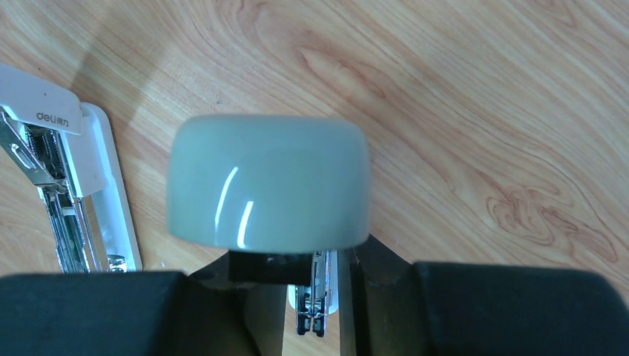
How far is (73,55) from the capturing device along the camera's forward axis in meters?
0.159

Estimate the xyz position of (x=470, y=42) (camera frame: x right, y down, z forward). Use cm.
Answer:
(7.5, -6.3, 15.0)

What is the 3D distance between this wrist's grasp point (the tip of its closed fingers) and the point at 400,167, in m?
0.061

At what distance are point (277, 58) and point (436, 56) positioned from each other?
0.077 meters

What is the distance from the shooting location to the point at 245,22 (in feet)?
0.497

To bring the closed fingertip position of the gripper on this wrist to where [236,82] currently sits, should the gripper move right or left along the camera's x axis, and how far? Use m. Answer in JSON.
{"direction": "left", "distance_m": 0.031}

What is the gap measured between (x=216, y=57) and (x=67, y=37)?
0.076m

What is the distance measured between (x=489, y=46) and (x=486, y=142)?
46 mm

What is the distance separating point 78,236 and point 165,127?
0.069m

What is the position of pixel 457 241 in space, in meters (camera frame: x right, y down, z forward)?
(0.082, 0.036, 0.177)

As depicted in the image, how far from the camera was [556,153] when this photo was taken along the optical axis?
0.162 meters

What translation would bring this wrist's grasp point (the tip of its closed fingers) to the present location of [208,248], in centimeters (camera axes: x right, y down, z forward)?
(-5.4, 2.4, 3.6)

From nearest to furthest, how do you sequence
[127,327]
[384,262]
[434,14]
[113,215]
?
[127,327] → [384,262] → [434,14] → [113,215]

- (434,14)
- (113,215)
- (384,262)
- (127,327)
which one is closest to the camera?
(127,327)

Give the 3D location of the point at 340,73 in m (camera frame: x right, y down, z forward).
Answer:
(0.014, -0.050, 0.156)

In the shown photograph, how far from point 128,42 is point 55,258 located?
13.9 centimetres

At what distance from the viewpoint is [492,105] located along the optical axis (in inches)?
6.18

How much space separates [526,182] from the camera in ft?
0.547

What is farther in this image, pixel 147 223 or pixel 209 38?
pixel 147 223

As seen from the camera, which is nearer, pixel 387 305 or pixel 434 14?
pixel 387 305

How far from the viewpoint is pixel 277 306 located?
0.100 metres

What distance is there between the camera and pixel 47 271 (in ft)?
0.640

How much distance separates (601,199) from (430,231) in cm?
9.0

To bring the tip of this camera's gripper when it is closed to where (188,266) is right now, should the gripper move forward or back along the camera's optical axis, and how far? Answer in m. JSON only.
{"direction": "forward", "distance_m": 0.041}

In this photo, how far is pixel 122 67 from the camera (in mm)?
160

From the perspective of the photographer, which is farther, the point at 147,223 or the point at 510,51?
the point at 147,223

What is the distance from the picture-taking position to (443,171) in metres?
0.167
